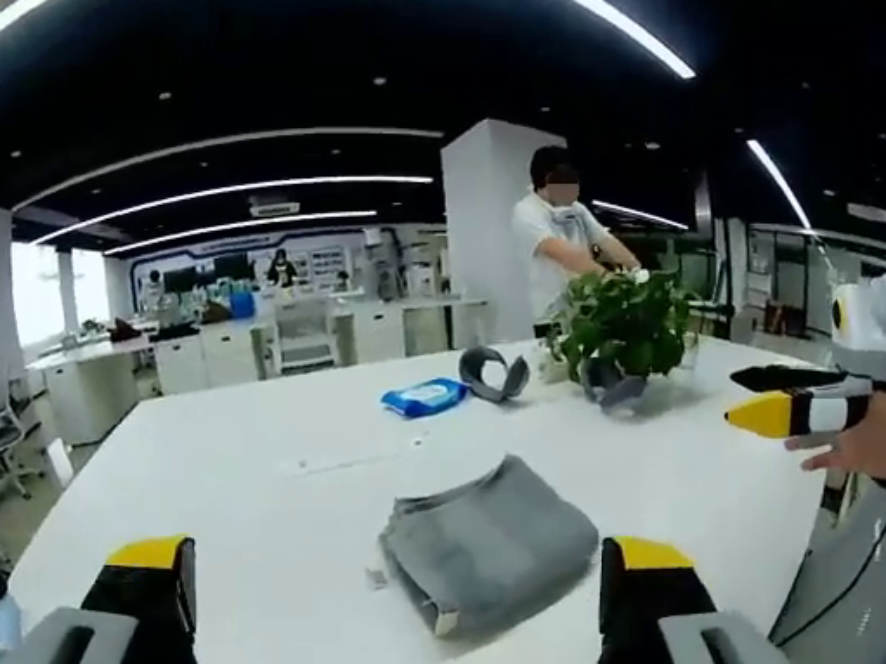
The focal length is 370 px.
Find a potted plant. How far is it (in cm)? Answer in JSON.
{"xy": [619, 333], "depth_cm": 71.4}
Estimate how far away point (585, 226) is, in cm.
157.1
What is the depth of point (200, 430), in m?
0.719
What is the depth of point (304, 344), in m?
2.691
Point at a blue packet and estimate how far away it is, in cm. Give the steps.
Position in the image: (434, 396)
Opposite edges: (390, 408), (467, 387)
Size in the image = sqrt((467 - 390)**2 + (408 - 387)**2) = 80 px
Actual size ~ 18.3 cm
Depth = focal length * actual size / size in the image = 370 * 18.3 / 80 = 84.6 cm
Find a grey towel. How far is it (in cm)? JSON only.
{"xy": [484, 552], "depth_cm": 31.7}
